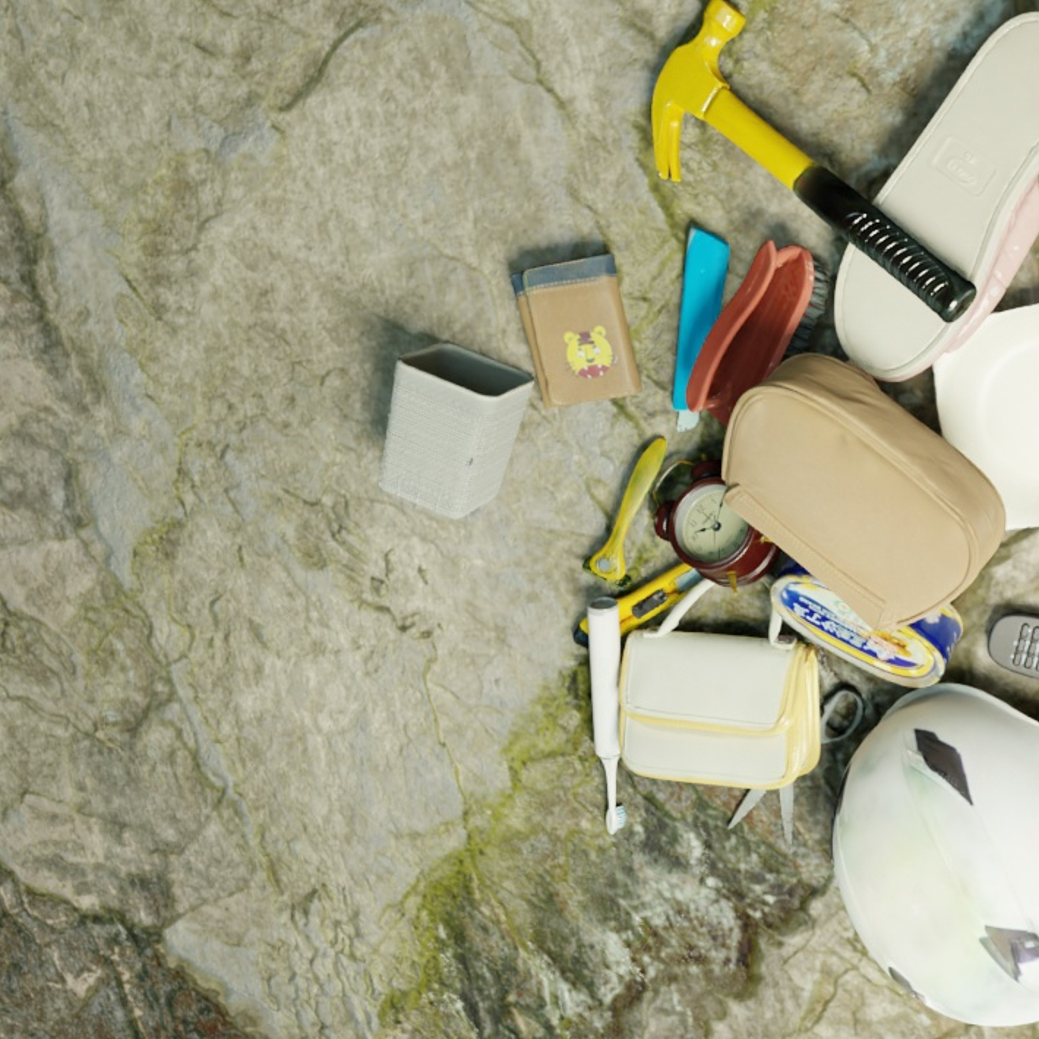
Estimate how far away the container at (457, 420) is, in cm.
109.6
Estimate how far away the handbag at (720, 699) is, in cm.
108.8
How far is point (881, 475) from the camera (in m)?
0.91
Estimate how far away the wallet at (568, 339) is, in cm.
107.5
